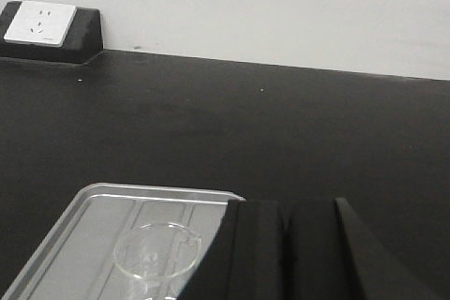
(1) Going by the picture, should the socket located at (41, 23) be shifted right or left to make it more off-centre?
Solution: Left.
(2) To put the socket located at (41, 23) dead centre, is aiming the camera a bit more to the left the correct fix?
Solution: Yes.
